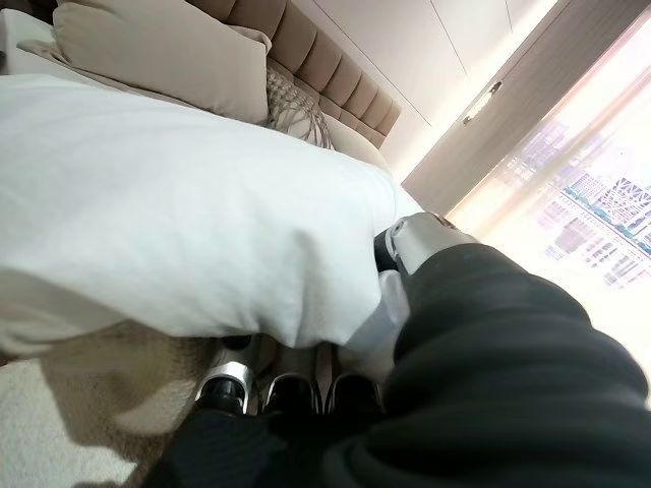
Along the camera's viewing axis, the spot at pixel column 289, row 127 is 108.0cm out.
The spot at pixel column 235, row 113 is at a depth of 96.4cm.
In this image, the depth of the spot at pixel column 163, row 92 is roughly 79.5cm.
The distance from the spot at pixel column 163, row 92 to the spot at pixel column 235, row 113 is 21.9cm.
